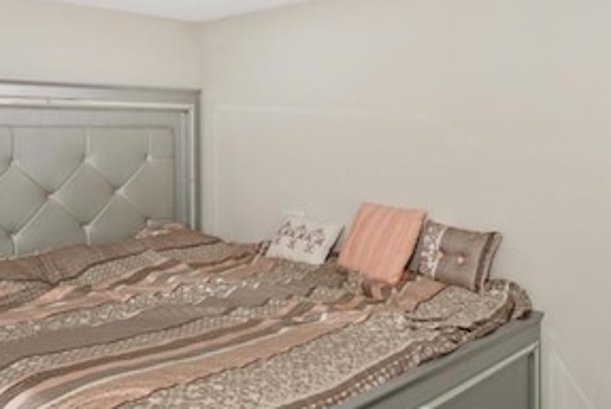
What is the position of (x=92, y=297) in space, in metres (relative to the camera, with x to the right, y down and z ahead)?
(-0.95, 0.40, 2.94)

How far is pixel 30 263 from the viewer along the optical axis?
10.6 feet

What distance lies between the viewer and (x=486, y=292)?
2987mm

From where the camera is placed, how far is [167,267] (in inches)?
134

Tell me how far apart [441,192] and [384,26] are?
3.02ft

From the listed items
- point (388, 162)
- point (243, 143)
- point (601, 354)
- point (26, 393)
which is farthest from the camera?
point (243, 143)

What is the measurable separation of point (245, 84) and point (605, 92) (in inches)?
84.9

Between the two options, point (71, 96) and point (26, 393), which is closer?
point (26, 393)

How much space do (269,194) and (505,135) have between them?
155cm

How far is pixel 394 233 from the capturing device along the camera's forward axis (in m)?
3.29

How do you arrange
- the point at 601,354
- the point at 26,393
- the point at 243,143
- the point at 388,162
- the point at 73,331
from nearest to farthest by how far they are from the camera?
the point at 26,393 → the point at 73,331 → the point at 601,354 → the point at 388,162 → the point at 243,143

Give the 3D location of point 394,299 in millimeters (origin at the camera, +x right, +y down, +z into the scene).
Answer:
(381, 399, 2920)

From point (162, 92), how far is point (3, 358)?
2334 mm

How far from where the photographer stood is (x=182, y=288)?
121 inches

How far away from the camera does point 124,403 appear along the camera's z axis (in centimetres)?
182

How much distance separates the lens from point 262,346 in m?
2.33

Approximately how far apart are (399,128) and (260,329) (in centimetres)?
139

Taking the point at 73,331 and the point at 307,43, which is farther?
the point at 307,43

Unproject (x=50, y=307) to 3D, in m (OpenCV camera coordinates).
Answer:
(-1.06, 0.42, 2.75)

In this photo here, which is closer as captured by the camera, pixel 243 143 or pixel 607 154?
pixel 607 154

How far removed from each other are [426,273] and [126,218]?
184cm

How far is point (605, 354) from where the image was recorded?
113 inches

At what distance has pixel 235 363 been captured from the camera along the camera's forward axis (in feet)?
7.09
